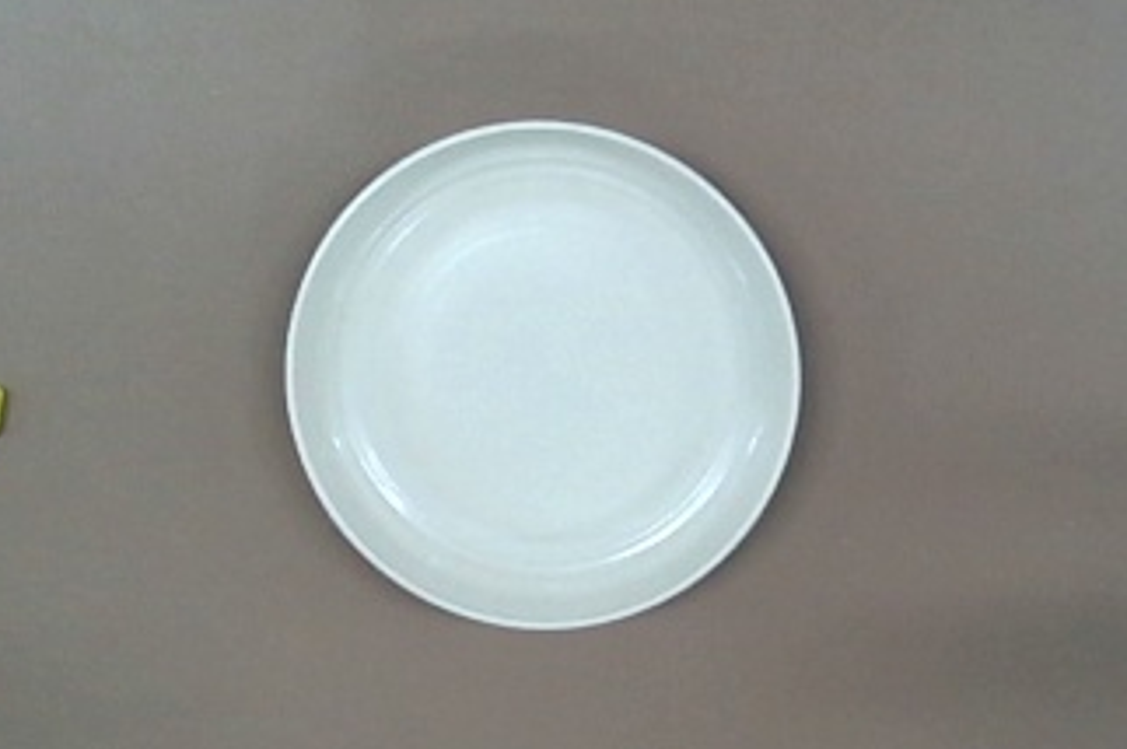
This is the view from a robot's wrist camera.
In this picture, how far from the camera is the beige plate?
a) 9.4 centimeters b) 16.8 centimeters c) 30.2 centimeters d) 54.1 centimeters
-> d
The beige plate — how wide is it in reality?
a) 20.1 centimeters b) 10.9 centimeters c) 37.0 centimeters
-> a
